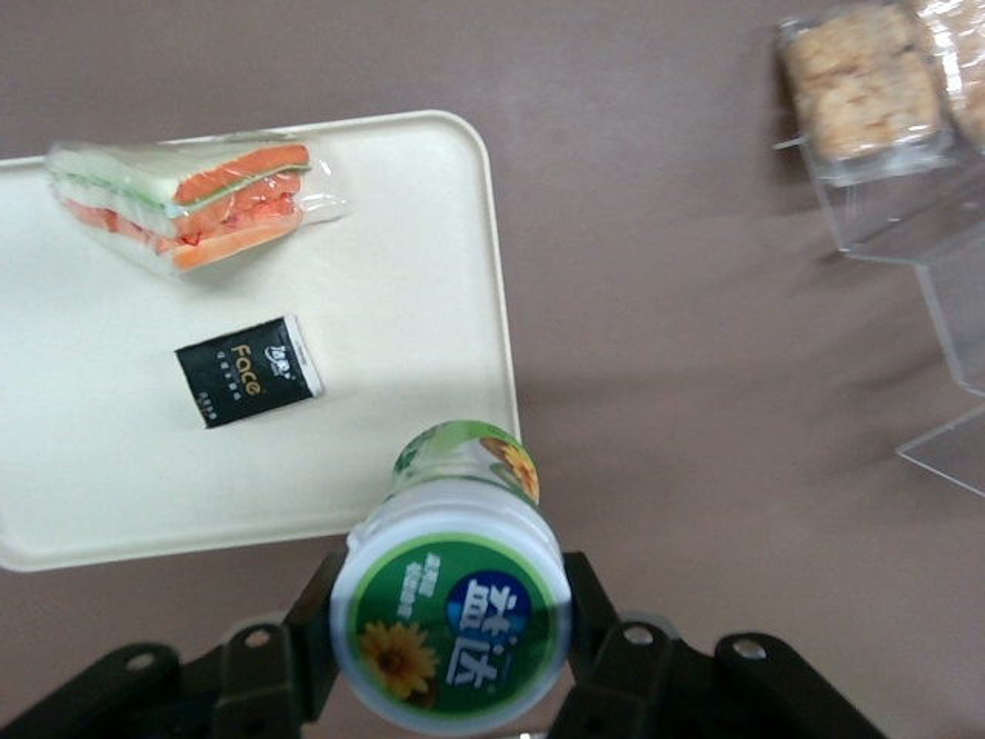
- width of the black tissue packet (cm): 5
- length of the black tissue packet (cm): 7
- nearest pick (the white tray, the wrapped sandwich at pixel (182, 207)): wrapped sandwich
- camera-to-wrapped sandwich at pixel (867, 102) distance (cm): 33
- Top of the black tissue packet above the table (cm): 3
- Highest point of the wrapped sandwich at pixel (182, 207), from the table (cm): 10
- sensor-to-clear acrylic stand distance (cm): 39
